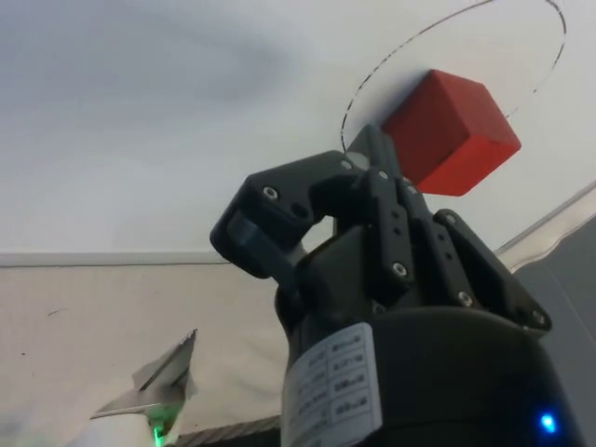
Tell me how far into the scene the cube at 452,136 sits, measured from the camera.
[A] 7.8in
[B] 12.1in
B
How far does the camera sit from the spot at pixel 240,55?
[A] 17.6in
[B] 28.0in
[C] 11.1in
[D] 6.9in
C
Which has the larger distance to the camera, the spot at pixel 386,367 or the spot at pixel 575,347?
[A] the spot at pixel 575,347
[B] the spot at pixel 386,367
A
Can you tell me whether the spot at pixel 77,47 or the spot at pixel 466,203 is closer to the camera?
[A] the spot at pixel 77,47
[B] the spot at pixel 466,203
A
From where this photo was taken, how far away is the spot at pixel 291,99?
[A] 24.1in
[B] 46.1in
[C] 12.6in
C
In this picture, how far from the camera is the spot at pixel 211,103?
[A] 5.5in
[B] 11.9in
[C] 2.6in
B
